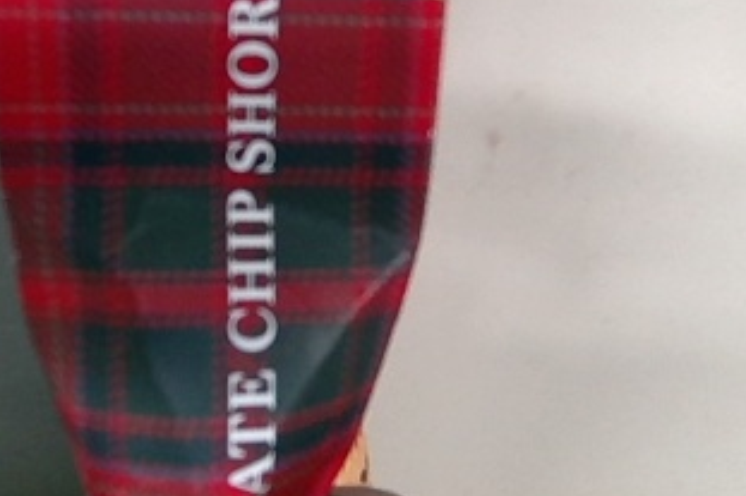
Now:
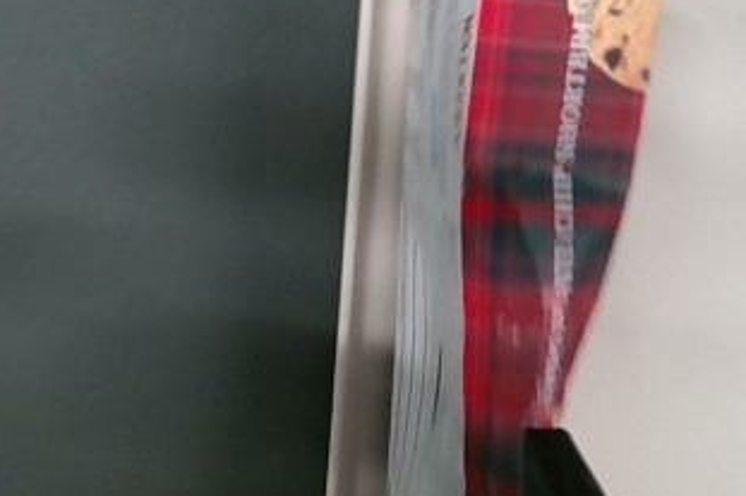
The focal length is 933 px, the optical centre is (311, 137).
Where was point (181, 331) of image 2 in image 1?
hidden
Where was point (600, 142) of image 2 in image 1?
moved
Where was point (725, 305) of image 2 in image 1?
[699, 183]
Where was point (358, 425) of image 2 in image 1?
hidden
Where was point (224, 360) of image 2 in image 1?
hidden
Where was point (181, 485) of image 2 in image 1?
hidden
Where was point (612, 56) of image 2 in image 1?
moved
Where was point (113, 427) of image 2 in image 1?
out of view
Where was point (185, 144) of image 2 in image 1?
hidden
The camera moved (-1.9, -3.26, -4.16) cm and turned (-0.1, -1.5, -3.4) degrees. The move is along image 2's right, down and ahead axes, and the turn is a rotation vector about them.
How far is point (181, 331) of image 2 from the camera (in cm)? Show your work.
Same point in image 1: hidden, so can't triangulate
Estimated depth ~ 25.9 cm
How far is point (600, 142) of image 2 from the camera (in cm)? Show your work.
Same point in image 1: it moved, so can't triangulate
Estimated depth ~ 13.2 cm
